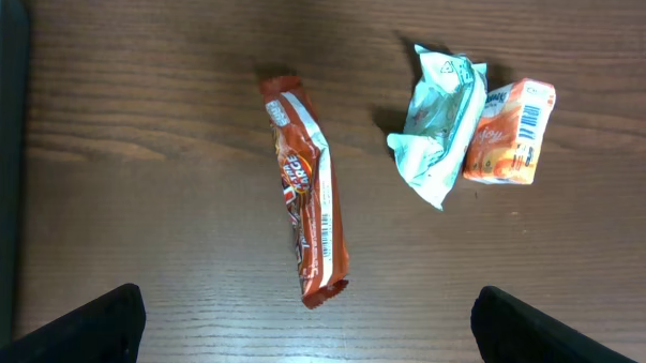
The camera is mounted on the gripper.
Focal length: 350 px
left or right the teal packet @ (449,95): right
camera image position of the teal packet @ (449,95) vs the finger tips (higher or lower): higher
